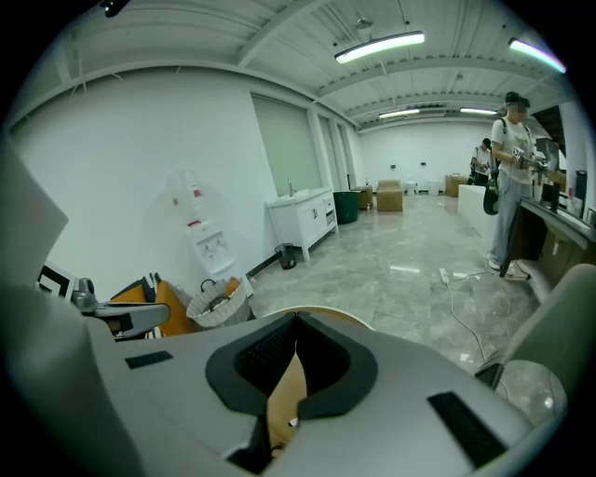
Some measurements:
1. what depth is point [383, 165] at
Give it in metres.
4.4 meters from the camera.
2. What distance is point [308, 273] from the camera at? Give it in metres.
1.5 meters from the camera.
3. Say the depth of point [311, 187]. Give it in metres.
2.7 meters.
4. I need the actual distance from point [308, 273] to point [285, 154], not the on-screen one. Give it in metres.
Somewhere around 1.9 meters.
